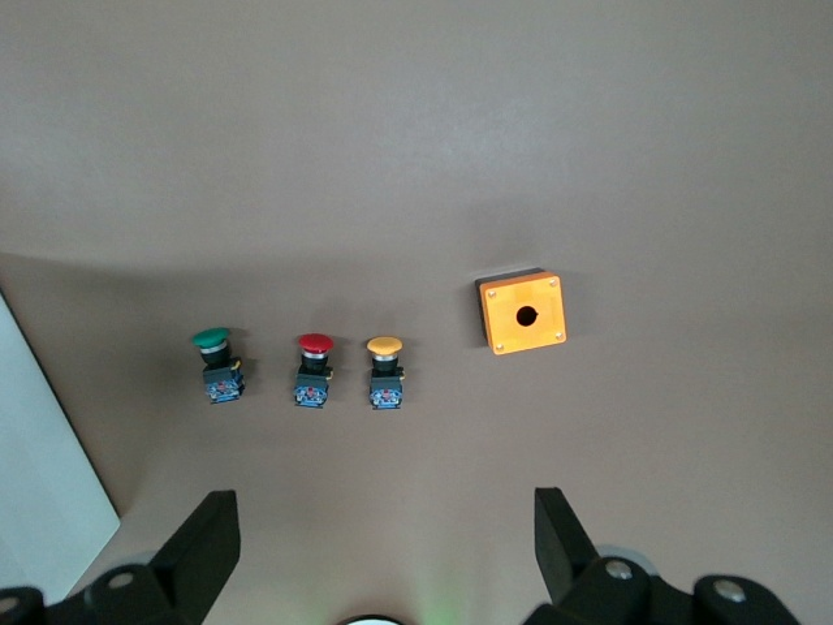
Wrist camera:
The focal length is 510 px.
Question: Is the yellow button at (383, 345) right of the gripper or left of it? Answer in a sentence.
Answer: The yellow button at (383, 345) lies to the gripper's left.

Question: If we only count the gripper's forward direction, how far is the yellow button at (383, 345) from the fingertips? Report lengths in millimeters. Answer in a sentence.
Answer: Along the tool axis, the yellow button at (383, 345) sits beyond the tool tip by 392 mm.

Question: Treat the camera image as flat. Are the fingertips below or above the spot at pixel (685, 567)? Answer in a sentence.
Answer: The fingertips appear above the spot at pixel (685, 567) in the camera image.

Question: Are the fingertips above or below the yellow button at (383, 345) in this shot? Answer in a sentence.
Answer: The fingertips appear below the yellow button at (383, 345) in the shot.

